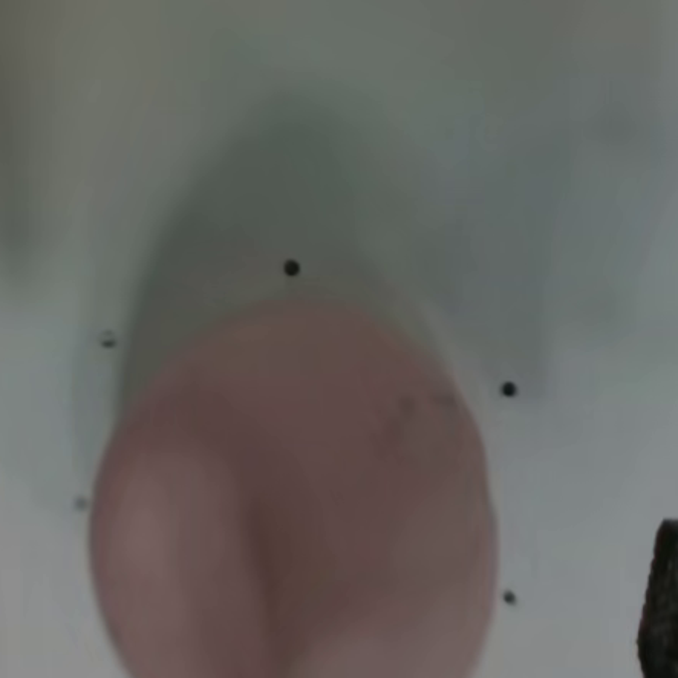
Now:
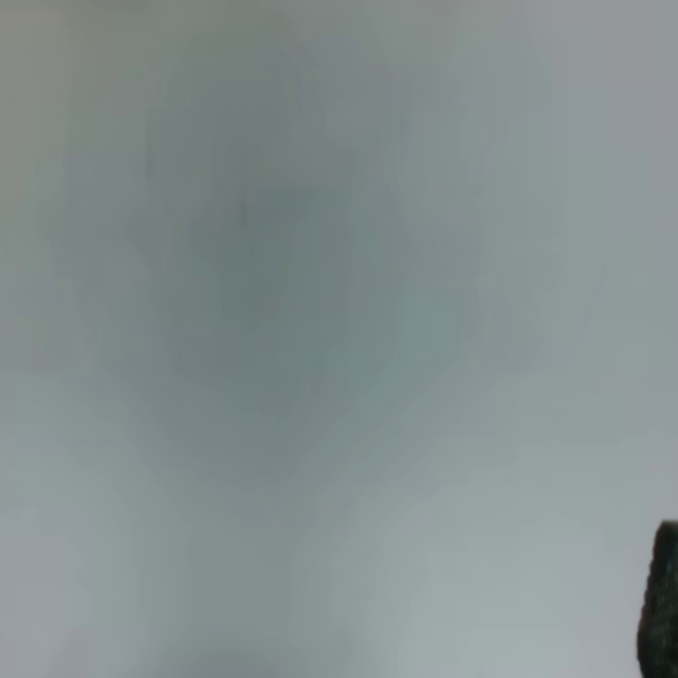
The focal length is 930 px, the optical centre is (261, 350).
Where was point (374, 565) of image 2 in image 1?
out of view
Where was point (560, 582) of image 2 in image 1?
out of view
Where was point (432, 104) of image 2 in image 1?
out of view
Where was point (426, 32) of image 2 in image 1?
out of view
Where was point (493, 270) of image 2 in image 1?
out of view
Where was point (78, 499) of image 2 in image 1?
out of view
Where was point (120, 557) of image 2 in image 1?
out of view
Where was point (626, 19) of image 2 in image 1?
out of view
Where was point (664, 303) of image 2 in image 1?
out of view
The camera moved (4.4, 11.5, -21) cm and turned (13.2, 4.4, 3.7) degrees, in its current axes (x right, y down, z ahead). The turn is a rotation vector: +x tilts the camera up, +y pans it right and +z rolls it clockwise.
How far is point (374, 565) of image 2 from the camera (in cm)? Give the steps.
Match in image 1: out of view, so can't triangulate
Depth ≈ 39.0 cm
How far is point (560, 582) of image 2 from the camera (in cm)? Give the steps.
Match in image 1: out of view, so can't triangulate
Depth ≈ 39.6 cm
